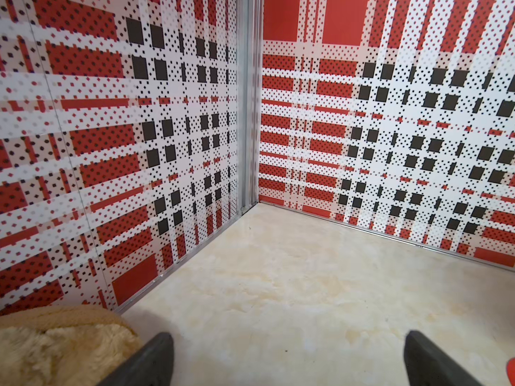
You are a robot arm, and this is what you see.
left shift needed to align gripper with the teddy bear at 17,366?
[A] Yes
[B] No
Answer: A
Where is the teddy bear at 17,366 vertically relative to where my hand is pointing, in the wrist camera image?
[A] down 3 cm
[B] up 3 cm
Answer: A
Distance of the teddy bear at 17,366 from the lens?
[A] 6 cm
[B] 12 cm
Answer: B
